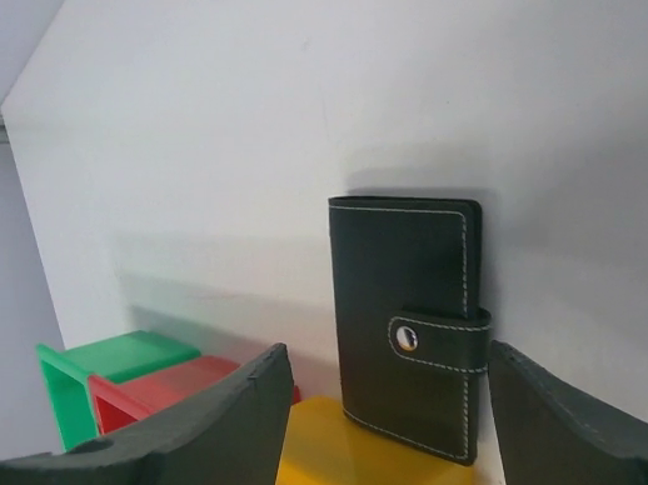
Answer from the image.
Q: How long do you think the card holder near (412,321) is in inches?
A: Best guess, 4.1 in.
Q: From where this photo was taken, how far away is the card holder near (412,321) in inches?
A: I'd say 7.5 in.
